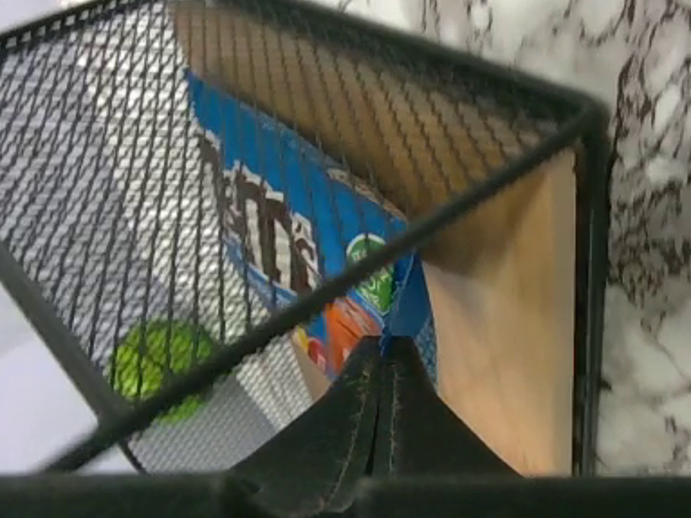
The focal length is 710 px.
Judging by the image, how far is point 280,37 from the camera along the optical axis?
18.4 cm

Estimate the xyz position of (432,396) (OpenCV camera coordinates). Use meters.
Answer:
(0.013, 0.021, 0.109)

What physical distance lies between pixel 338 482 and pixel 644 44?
0.084m

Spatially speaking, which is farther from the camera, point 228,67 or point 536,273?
point 228,67

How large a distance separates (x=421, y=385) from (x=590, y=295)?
0.190ft

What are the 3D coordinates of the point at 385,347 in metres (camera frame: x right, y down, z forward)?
(0.008, 0.017, 0.138)

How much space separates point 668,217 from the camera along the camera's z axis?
0.125 m

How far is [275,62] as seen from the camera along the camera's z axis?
182 mm

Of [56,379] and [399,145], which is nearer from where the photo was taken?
[399,145]

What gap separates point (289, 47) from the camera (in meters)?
0.180

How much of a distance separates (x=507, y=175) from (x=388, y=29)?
6.1 centimetres

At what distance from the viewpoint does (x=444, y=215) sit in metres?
0.113

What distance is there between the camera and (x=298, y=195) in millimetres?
169

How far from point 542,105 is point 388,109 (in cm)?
3.5

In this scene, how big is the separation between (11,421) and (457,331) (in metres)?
0.511

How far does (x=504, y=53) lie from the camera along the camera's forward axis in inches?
5.42

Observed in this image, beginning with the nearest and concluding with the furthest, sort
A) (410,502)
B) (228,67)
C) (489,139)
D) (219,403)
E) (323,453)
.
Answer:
(410,502), (323,453), (489,139), (228,67), (219,403)

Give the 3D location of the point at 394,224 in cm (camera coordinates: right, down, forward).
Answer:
(1.0, -0.7, 14.3)

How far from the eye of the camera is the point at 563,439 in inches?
6.86

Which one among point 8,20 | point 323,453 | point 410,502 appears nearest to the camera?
point 410,502

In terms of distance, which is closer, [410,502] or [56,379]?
[410,502]

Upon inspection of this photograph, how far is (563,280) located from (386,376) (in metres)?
0.046

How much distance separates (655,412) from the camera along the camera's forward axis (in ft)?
0.520
